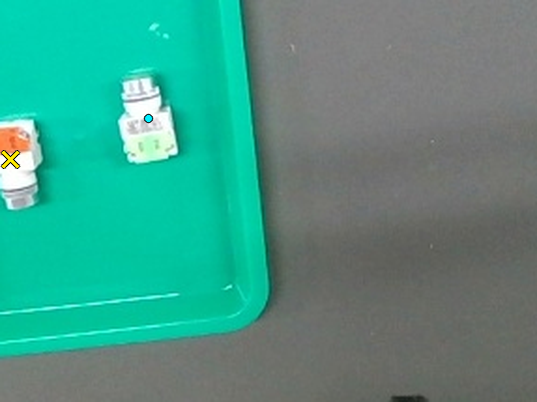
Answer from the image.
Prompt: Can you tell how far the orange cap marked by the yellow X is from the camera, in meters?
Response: Around 0.531 m

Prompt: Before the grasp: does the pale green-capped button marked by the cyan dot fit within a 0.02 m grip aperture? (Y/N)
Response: N

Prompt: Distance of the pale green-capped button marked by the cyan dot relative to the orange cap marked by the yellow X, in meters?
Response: Around 0.107 m

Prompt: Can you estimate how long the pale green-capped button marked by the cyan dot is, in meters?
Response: Around 0.064 m

